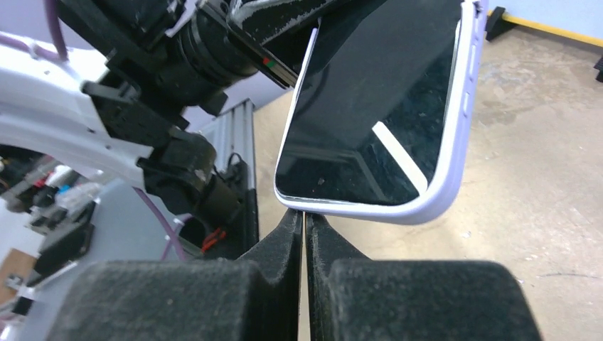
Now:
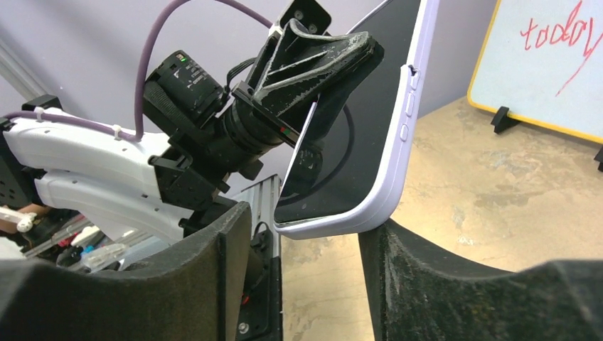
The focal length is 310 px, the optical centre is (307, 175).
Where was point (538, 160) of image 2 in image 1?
[531, 71]
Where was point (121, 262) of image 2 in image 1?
[98, 202]
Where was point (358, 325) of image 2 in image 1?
hidden
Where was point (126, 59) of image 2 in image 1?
out of view
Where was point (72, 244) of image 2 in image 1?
[47, 184]
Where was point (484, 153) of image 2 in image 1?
hidden
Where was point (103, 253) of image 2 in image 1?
[77, 193]
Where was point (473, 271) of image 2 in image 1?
on the gripper
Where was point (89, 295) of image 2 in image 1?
on the gripper
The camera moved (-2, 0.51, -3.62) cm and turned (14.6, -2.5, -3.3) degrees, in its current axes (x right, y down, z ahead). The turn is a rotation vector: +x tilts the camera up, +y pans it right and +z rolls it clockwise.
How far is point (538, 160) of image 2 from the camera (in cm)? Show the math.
Same point in image 1: (531, 71)
Lens distortion: small
Corrected for the turn = (531, 71) rotated by (-14.6, 2.5, 3.3) degrees = (545, 165)
Parallax in x = 545 - 538 = 7 px, too small to triangulate
Estimated depth ≈ 40.1 cm
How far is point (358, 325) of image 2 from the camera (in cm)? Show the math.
Same point in image 1: hidden, so can't triangulate
Estimated depth ≈ 34.3 cm
